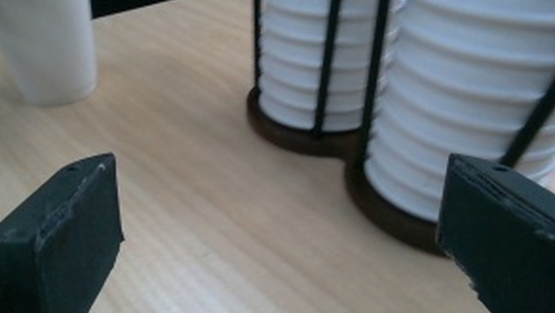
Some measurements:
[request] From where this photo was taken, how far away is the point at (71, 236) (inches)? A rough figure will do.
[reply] 3 in
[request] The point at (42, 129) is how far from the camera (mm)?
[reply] 286 mm
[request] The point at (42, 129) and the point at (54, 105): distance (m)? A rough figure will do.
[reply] 0.04 m
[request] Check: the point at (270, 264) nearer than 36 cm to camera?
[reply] Yes
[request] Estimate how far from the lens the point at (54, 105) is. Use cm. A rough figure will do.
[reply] 31 cm
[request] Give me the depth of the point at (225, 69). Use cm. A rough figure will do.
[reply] 37 cm
